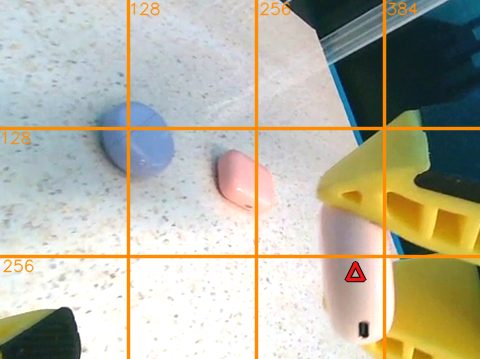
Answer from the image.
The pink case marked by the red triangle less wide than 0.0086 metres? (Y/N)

N

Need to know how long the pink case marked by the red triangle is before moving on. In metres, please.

0.038 metres

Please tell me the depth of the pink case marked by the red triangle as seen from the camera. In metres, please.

0.124 metres

